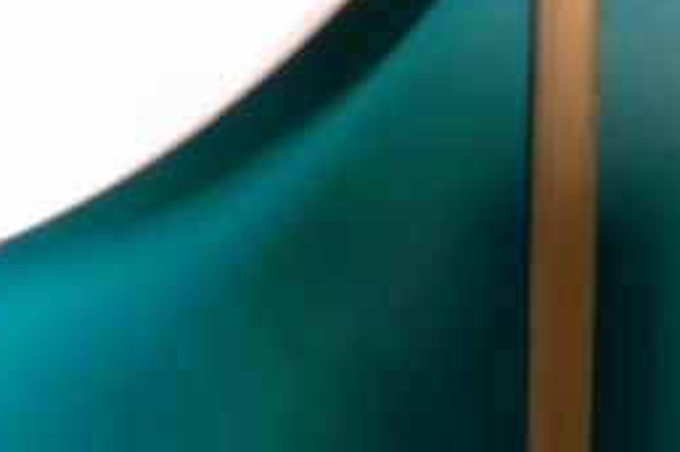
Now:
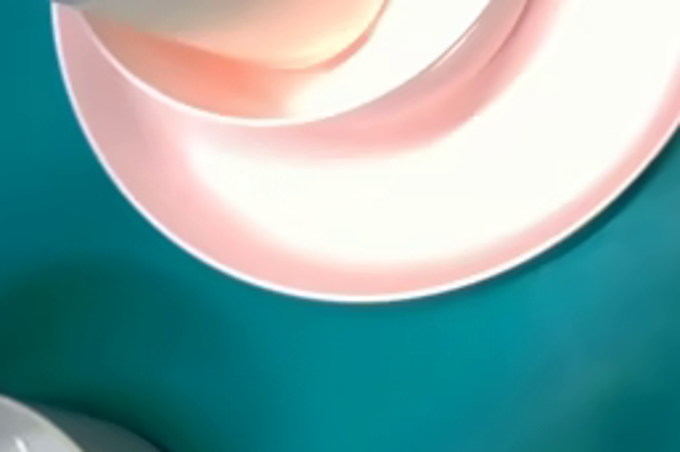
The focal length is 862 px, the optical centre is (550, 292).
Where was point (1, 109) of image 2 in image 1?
out of view
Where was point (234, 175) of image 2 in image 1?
out of view
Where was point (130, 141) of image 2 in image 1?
out of view
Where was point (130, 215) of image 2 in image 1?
out of view
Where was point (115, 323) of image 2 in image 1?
out of view
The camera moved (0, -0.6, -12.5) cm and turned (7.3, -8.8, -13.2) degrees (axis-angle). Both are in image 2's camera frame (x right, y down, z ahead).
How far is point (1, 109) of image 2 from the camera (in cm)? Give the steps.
Same point in image 1: out of view, so can't triangulate
Depth ≈ 26.2 cm
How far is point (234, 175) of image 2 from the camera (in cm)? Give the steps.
Same point in image 1: out of view, so can't triangulate
Depth ≈ 23.5 cm
